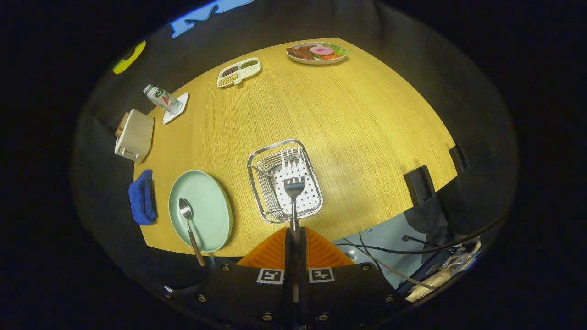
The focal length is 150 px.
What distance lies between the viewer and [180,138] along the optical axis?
1.129ft

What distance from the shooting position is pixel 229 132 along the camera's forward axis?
322 millimetres

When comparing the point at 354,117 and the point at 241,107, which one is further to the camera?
the point at 241,107

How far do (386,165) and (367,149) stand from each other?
0.178ft

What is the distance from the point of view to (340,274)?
0.058 meters

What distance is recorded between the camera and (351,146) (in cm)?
27.6

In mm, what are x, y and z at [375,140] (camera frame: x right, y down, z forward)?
(161, -65, 270)

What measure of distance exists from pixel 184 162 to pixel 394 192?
515mm

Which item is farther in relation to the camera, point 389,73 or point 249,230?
point 389,73

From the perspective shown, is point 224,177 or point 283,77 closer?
point 224,177

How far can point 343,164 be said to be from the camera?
269mm

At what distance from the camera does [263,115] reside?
32.1cm

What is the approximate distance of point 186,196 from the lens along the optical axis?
28.6 cm

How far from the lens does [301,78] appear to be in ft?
1.107

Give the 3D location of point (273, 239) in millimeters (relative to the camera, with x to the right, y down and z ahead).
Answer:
(-21, 72, 112)

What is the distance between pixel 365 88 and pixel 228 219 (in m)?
0.476

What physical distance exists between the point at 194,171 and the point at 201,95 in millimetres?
348

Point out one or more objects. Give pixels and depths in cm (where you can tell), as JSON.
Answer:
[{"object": "spoon", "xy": [189, 224], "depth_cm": 26.2}, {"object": "wire cutlery holder", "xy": [284, 181]}, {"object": "plate", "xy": [206, 206], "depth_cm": 27.7}]
